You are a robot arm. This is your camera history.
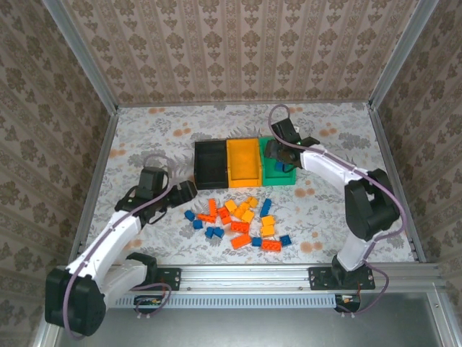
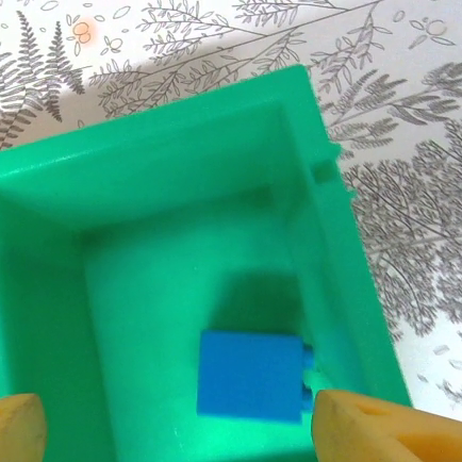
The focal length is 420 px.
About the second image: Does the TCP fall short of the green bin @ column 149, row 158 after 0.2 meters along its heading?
no
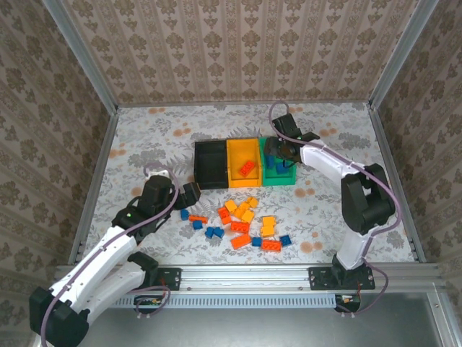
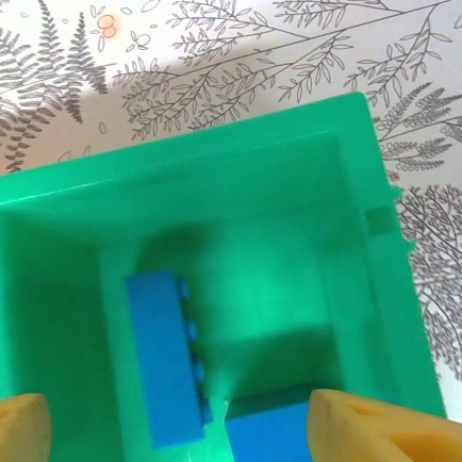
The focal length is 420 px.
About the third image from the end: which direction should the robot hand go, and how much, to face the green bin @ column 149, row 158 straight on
Correction is 0.009 meters to the left and 0.041 meters up.
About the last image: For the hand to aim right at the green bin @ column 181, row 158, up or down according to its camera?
Go up.
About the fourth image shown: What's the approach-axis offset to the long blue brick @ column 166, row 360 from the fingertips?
About 0.059 meters along the axis.
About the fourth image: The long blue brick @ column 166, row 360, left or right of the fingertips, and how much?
Roughly 0.003 meters to the left.
